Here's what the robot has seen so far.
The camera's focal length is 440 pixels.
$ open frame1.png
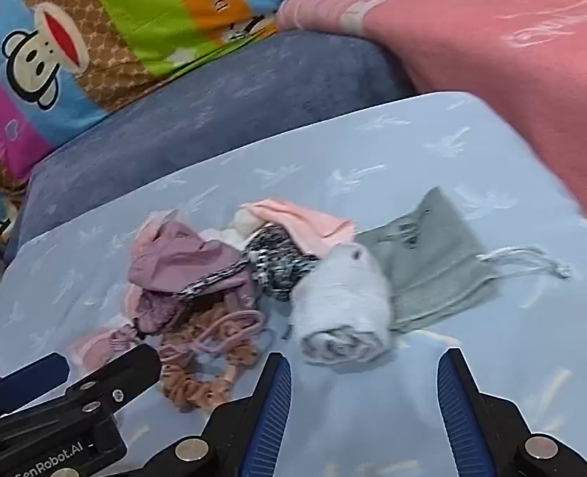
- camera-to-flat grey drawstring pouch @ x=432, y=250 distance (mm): 269
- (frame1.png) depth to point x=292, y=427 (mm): 224
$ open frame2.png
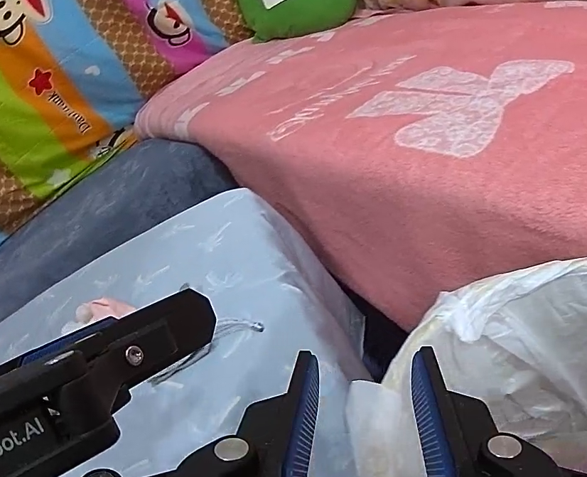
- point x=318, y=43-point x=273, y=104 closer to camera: point x=273, y=104
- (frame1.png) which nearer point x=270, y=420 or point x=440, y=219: point x=270, y=420
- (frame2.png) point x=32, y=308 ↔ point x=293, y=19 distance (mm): 997
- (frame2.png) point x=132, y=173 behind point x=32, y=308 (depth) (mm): 333
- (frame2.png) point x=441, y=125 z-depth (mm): 436
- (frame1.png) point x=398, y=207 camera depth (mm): 329
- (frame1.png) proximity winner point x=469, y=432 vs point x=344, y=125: point x=469, y=432
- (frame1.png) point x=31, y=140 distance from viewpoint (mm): 837
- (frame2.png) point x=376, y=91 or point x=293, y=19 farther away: point x=293, y=19
